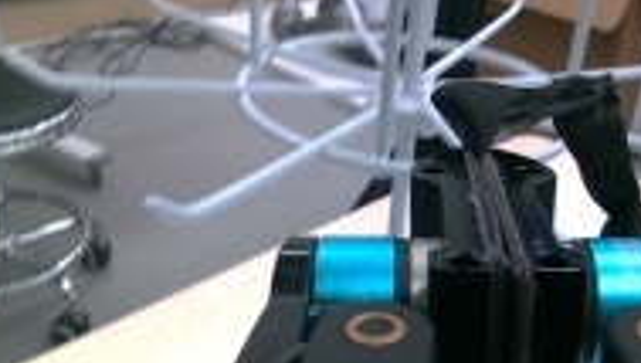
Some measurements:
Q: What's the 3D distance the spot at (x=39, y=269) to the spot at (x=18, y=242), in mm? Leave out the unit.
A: 65
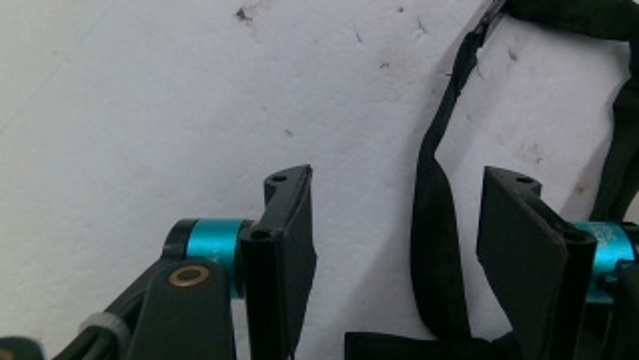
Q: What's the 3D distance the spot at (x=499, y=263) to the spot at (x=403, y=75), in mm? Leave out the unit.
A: 72
